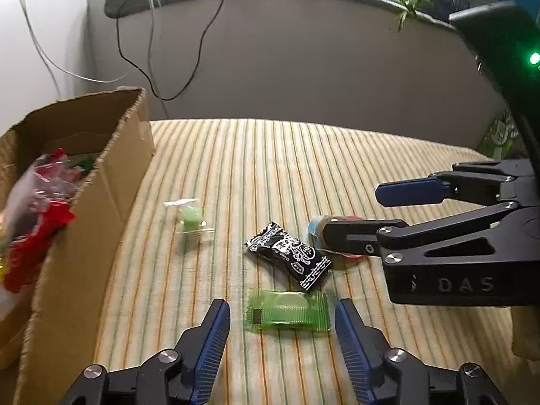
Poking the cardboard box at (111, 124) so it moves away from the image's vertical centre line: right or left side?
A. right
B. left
A. right
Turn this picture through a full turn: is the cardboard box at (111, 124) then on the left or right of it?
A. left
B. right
A. left
